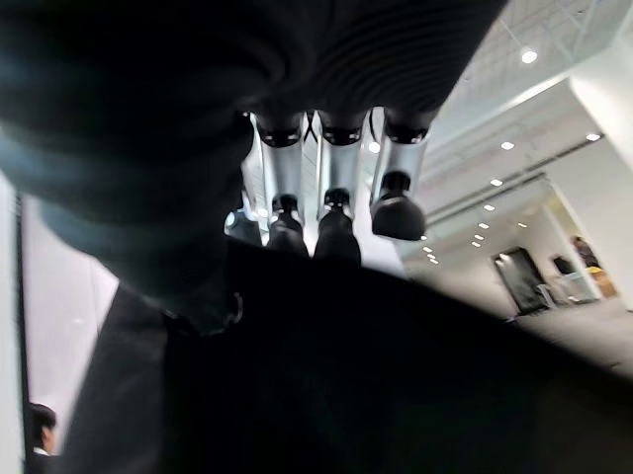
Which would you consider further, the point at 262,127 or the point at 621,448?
the point at 262,127

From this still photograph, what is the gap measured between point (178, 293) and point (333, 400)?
0.047m

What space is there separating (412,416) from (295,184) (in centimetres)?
11.7

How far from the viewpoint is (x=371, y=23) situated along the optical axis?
0.211 feet

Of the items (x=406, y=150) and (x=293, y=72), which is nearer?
(x=293, y=72)

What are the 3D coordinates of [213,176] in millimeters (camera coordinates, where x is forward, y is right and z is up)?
(64, -18, 16)

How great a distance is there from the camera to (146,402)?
76 millimetres

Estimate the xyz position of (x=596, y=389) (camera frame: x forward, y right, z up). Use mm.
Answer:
(85, 81, -38)

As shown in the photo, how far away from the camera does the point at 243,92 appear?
0.060 metres

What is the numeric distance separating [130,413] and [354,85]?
0.098 meters

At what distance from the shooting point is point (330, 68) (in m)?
0.073

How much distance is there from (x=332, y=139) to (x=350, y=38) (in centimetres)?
7.4

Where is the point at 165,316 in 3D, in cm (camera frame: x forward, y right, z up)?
(8.6, -3.7, -1.8)

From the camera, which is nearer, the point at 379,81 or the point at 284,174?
the point at 379,81

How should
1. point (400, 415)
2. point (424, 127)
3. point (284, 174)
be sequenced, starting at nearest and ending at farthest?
1. point (400, 415)
2. point (424, 127)
3. point (284, 174)

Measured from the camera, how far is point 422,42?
0.226 feet

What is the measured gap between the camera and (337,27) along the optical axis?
0.064 m

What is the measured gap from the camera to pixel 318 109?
0.091 metres

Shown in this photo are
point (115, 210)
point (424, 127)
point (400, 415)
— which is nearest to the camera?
point (115, 210)

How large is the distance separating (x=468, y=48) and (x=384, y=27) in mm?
22

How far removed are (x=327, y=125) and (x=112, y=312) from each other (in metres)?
0.106

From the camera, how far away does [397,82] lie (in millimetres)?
79

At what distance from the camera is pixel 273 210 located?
0.558ft
